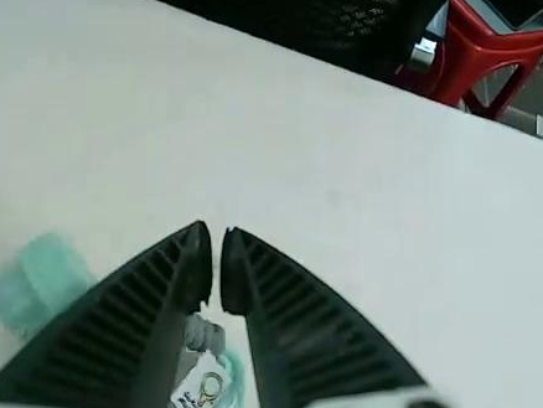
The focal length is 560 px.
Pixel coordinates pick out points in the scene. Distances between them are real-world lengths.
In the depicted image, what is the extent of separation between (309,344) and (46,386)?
4.4cm

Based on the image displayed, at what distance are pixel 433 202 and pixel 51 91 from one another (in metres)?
0.268

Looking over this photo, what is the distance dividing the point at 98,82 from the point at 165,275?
28.5 cm

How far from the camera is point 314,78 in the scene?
43.8cm

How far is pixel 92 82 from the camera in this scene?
37.1 centimetres

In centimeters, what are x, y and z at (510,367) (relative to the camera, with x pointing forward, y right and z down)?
(34.4, 13.8, 9.4)

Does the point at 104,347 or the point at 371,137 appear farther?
the point at 371,137

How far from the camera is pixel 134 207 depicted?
1.061ft

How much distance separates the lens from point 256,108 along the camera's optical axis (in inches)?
15.68

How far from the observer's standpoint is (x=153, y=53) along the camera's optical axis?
1.329ft

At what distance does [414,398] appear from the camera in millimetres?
87

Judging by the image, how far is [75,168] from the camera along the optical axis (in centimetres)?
32.7

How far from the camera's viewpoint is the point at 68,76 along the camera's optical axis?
1.211 ft

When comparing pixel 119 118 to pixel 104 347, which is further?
pixel 119 118

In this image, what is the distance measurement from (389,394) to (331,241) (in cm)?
26.6

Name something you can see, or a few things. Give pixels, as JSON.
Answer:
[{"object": "red stool", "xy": [482, 37]}]

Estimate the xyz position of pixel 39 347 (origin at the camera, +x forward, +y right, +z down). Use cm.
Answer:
(9.7, -4.0, 2.5)
